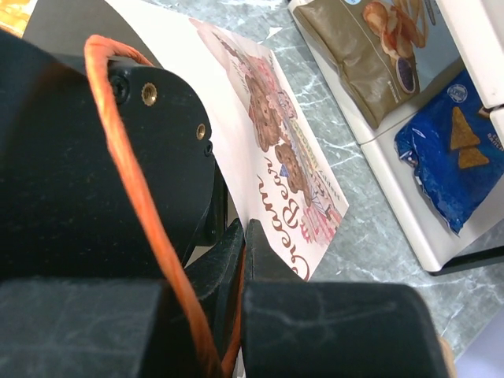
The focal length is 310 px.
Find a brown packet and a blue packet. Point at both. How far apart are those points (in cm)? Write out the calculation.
Brown packet: pixel (380, 79), depth ≈ 41.5 cm
Blue packet: pixel (452, 147), depth ≈ 44.4 cm
Offset in the image plane ≈ 14.6 cm
Depth offset = 44.4 − 41.5 = 2.9 cm
Straight-line distance = √(offset in the image plane² + depth offset²) = √(14.6² + 2.9²) = 14.9 cm
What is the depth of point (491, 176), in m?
0.465
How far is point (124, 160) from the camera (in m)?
0.073
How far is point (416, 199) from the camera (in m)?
0.468
